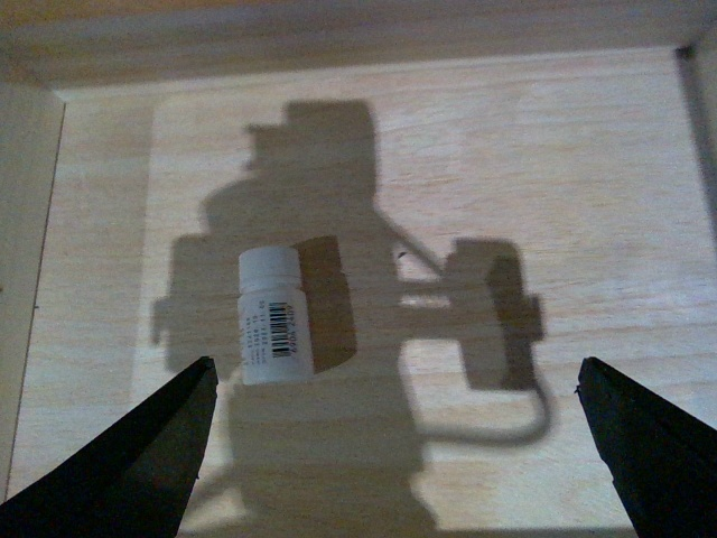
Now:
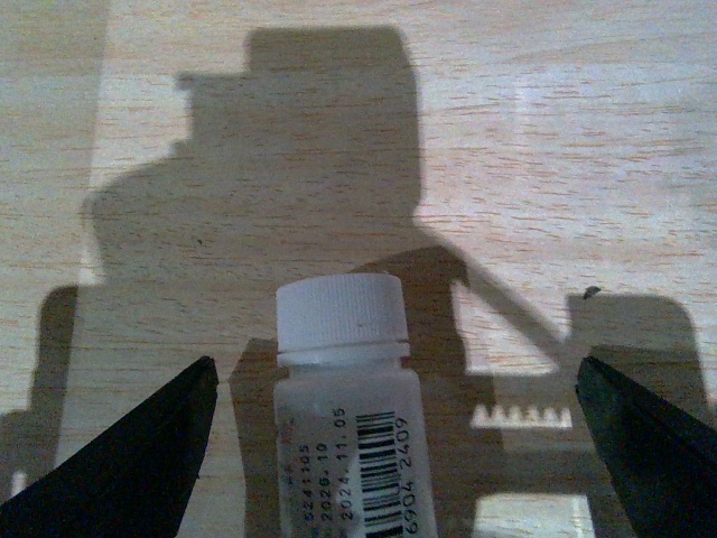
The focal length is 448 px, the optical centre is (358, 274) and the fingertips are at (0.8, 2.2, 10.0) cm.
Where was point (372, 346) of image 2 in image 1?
[277, 277]
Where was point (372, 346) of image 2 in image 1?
[277, 277]
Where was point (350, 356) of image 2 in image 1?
[267, 281]
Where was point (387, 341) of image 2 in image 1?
[284, 275]
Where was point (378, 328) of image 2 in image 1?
[280, 270]
